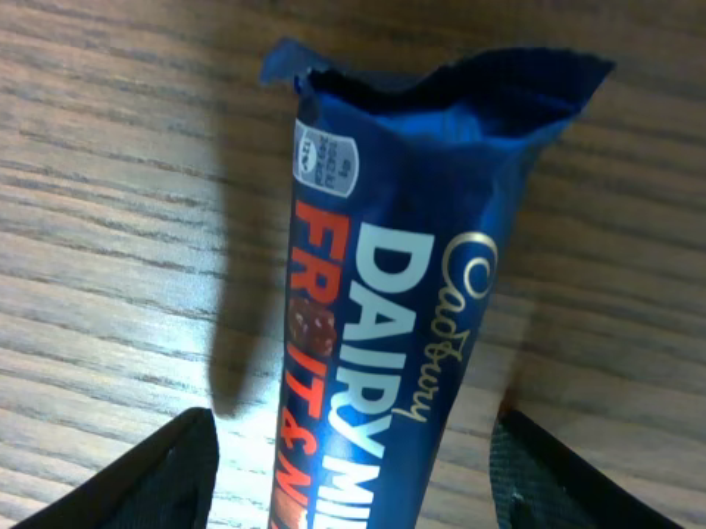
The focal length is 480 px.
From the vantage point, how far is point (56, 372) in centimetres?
10.2

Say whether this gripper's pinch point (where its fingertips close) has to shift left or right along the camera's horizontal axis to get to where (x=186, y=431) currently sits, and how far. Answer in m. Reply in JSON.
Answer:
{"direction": "left", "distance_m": 0.027}

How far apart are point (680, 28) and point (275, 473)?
9.5cm

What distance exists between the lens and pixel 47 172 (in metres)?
0.082

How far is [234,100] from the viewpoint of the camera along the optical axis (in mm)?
73

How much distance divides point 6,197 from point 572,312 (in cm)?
10.2

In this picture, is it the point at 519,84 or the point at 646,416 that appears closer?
the point at 519,84

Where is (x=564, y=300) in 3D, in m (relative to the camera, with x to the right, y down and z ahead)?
(0.036, 0.006, 0.082)

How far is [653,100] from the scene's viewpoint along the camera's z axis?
67 millimetres

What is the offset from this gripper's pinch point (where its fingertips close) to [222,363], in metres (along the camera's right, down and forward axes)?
(-0.025, -0.014, 0.001)

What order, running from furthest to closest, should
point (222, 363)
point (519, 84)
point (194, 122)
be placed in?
point (222, 363), point (194, 122), point (519, 84)

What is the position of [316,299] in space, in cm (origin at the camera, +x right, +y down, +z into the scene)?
(-0.5, 0.5, 6.6)

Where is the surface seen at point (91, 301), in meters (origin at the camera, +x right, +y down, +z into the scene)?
(-0.051, 0.007, 0.093)

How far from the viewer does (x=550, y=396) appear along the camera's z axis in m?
0.091

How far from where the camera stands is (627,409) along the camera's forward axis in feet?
0.298

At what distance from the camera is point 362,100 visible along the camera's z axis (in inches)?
2.14

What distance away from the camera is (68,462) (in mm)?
115

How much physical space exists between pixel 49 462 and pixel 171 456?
0.211ft

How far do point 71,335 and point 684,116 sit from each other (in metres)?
0.115

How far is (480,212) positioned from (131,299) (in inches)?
2.68

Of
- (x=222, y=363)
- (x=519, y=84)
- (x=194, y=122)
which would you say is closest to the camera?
(x=519, y=84)

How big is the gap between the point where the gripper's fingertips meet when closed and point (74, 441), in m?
0.067

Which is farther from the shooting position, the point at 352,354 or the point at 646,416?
the point at 646,416

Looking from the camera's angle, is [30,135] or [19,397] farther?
[19,397]

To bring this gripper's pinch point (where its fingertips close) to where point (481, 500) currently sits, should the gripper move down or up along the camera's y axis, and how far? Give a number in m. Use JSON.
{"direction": "down", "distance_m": 0.019}

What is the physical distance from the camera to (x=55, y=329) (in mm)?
97
